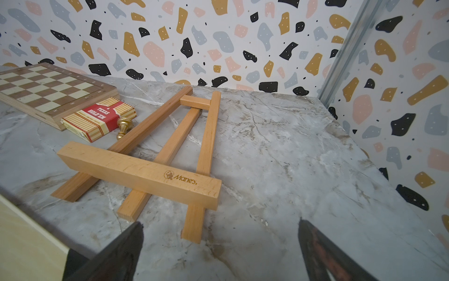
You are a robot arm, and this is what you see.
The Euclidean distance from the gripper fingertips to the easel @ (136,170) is 12.0 centimetres.
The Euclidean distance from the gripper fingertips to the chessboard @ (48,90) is 41.0 centimetres.
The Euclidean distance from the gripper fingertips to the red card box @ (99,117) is 28.7 centimetres.
